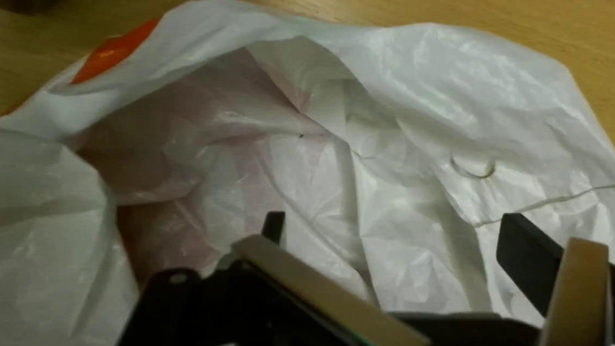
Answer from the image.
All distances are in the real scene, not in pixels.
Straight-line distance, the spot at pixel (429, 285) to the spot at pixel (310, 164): 9.9 cm.
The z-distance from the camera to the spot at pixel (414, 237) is 23.3 cm.
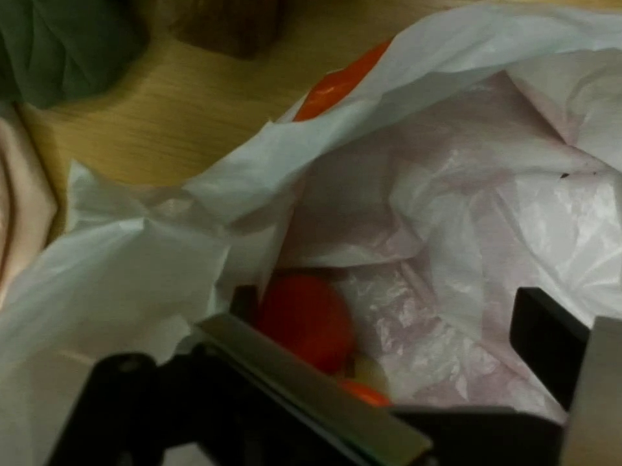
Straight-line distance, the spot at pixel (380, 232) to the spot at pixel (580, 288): 8.6 cm.
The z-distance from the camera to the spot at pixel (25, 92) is 21.5 cm.
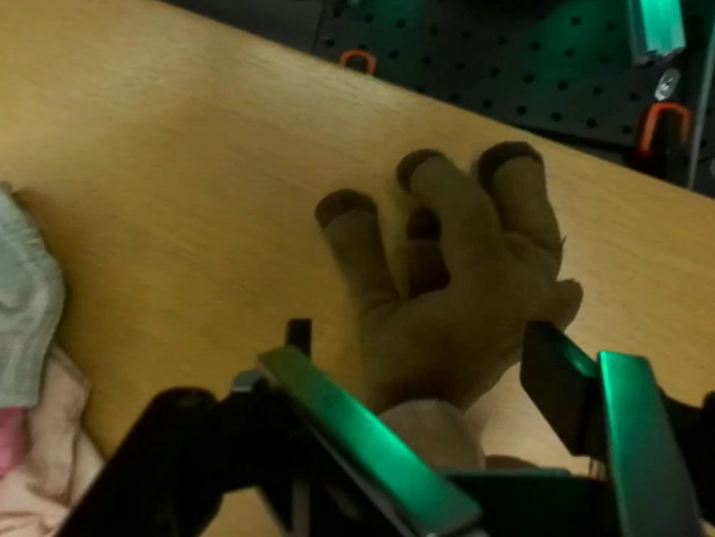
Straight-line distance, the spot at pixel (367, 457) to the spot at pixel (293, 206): 24.4 cm.
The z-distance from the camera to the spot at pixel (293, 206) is 31.8 cm.
